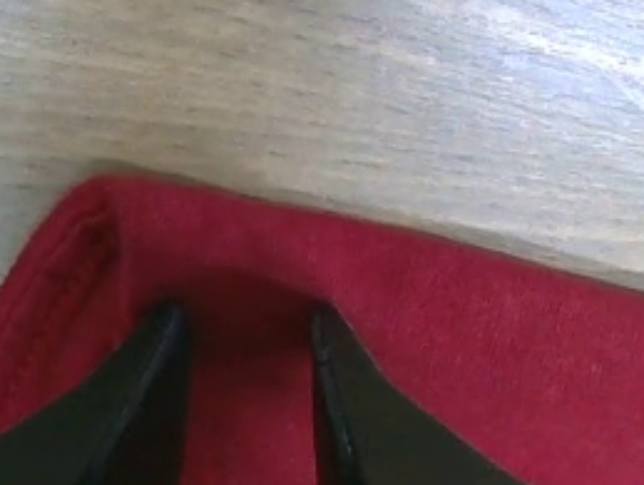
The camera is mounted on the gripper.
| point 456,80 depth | 15.1 cm. |
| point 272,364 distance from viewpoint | 15.6 cm. |
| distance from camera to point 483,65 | 15.1 cm. |
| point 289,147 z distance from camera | 14.9 cm. |
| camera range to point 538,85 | 15.3 cm. |
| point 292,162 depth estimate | 15.0 cm. |
